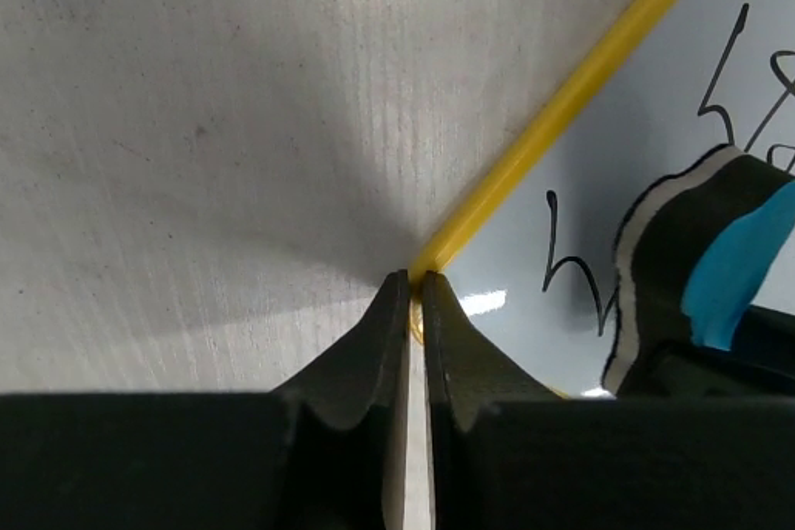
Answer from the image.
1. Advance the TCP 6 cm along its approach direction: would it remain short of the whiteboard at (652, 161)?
no
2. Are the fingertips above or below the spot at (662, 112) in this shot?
below
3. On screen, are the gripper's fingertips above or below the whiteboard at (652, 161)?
below
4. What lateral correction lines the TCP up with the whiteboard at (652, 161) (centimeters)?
right by 6.0 cm
